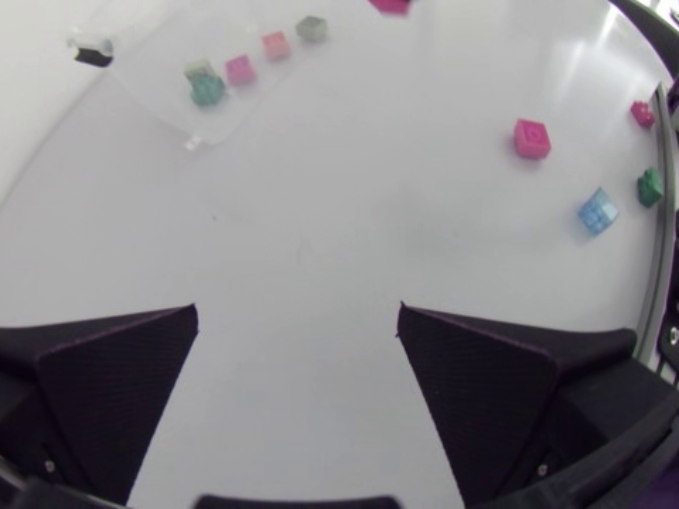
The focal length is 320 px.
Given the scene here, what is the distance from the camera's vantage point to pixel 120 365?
57 millimetres

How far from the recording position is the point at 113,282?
274 mm

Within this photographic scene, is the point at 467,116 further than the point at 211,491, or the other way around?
the point at 467,116

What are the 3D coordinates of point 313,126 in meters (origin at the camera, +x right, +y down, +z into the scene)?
(-0.024, -0.130, 0.306)

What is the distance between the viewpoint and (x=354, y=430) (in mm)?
214

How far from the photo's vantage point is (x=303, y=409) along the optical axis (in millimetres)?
222

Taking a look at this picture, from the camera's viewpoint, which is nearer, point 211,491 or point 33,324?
point 211,491

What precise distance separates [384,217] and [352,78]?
0.582 feet

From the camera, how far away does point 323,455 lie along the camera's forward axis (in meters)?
0.209

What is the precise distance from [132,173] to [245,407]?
29.8 centimetres

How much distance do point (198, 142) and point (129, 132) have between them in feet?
0.449

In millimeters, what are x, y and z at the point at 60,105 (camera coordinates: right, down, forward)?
(-521, -278, 383)

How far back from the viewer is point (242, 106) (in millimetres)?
329

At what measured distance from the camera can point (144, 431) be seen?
64 millimetres

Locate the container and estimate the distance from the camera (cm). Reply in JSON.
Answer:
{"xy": [163, 98], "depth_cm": 35.7}

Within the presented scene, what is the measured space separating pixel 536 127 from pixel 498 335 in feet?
0.942

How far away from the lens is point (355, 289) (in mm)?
249

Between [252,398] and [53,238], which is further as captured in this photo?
[53,238]
